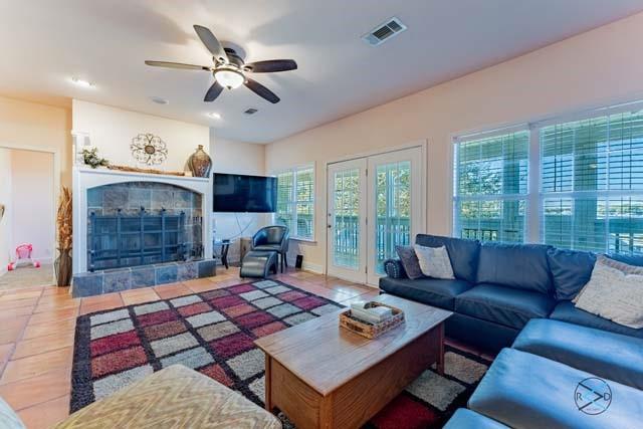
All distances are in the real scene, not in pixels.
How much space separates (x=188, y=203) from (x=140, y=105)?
1.67m

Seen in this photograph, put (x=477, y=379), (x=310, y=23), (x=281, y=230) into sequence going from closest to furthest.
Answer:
1. (x=477, y=379)
2. (x=310, y=23)
3. (x=281, y=230)

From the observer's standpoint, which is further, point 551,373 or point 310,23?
point 310,23

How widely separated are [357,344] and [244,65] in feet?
8.13

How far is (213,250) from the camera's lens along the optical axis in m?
5.42

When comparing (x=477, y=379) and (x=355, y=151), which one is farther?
(x=355, y=151)

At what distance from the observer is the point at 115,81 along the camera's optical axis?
3.33m

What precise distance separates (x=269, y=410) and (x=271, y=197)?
449 centimetres

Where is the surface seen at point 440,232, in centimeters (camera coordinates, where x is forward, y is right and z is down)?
(341, 147, 22)

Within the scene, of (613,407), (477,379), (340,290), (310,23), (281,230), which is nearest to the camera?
(613,407)

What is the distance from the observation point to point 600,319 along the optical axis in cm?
179

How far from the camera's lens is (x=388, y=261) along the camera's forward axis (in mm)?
2980

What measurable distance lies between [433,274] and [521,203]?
1.18m

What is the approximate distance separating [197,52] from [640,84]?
150 inches

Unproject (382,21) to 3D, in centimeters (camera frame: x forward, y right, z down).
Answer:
(227, 50, -158)

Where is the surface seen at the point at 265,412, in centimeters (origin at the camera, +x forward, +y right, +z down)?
(105, -21, 76)

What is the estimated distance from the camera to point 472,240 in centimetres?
292

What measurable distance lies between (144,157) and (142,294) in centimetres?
218

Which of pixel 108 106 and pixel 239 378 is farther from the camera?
pixel 108 106

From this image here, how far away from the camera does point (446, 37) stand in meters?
2.46

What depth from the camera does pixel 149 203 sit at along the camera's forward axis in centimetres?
452

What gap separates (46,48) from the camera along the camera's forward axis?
105 inches

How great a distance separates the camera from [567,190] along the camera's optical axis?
2586 mm
